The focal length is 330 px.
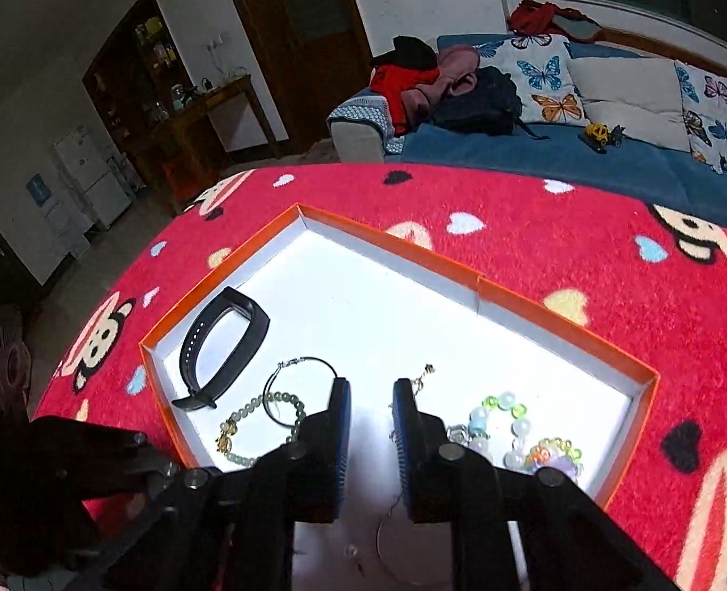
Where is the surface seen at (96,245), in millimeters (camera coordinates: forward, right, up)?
(2888, -3168, 626)

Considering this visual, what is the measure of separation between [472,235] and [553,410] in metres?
0.148

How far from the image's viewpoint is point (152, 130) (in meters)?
1.665

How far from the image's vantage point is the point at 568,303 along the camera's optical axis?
179mm

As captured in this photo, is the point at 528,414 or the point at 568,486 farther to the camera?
the point at 528,414

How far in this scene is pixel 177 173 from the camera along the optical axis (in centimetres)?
220.2

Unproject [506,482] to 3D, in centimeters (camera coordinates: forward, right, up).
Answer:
(7.5, 4.0, -5.3)

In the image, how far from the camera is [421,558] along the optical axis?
0.111m

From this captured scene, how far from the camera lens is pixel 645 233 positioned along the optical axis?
0.630ft

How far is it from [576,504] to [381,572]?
10.2 cm

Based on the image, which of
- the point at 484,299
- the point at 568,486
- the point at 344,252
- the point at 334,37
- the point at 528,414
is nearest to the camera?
the point at 568,486

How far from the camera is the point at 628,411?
120mm

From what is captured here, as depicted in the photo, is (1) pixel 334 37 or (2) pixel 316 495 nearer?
(2) pixel 316 495

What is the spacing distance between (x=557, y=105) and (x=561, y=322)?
136.5 cm

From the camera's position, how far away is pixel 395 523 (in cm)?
12.6

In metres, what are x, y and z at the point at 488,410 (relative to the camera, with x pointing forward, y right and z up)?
(0.150, 0.063, -0.058)

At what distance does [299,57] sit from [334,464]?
2452mm

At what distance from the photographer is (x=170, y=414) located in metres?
0.176

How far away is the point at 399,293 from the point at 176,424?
172 mm

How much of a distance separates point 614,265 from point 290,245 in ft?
0.888

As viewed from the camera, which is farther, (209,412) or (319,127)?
(319,127)

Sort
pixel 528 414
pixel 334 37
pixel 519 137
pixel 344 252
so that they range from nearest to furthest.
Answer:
1. pixel 528 414
2. pixel 344 252
3. pixel 519 137
4. pixel 334 37

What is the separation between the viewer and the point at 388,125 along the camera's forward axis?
106.9cm
